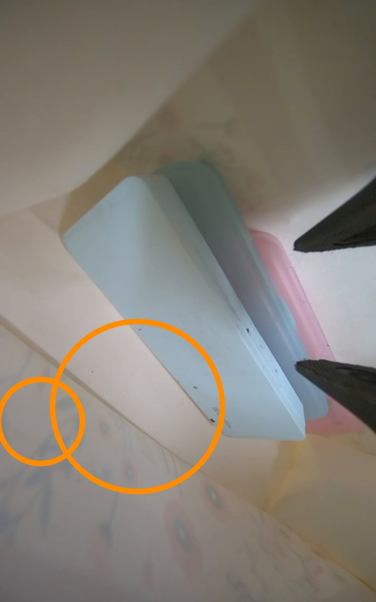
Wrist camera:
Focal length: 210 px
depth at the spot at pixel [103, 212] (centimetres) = 11.0
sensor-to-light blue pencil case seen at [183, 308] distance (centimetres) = 13.2
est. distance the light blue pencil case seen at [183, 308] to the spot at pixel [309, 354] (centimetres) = 11.2
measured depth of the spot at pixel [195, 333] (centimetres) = 14.0
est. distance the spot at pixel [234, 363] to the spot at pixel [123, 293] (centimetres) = 8.4
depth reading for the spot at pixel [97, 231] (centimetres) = 11.6
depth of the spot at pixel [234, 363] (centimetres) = 14.6
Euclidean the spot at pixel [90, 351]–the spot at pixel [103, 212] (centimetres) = 9.0
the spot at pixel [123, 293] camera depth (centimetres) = 13.4
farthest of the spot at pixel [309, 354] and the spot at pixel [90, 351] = spot at pixel [309, 354]
